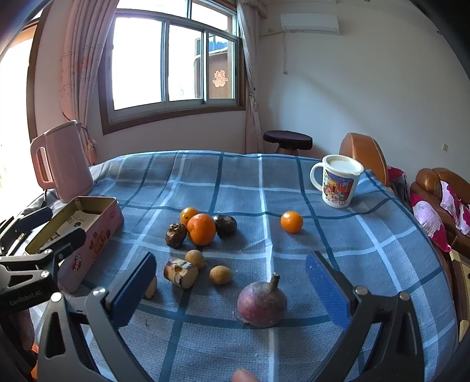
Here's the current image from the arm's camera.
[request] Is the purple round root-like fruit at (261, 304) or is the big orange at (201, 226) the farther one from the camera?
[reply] big orange
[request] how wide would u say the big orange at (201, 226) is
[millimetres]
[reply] 42
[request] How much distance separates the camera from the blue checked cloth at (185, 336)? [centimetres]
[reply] 14.7
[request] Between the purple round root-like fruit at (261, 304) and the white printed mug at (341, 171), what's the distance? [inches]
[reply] 11.6
